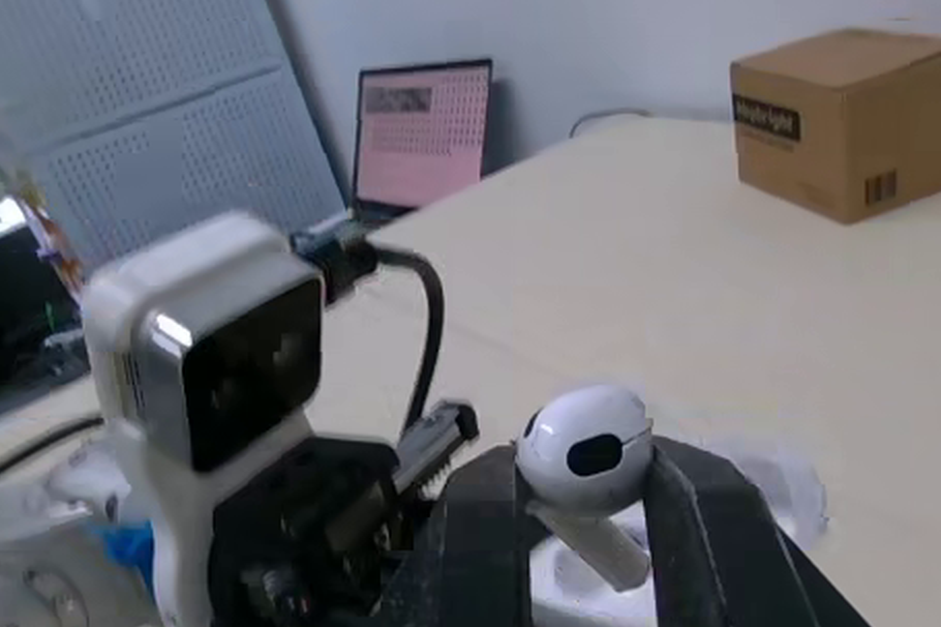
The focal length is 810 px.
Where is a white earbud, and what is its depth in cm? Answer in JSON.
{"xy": [584, 448], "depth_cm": 9.3}
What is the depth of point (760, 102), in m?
0.581
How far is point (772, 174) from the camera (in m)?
0.604
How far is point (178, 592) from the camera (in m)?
0.199
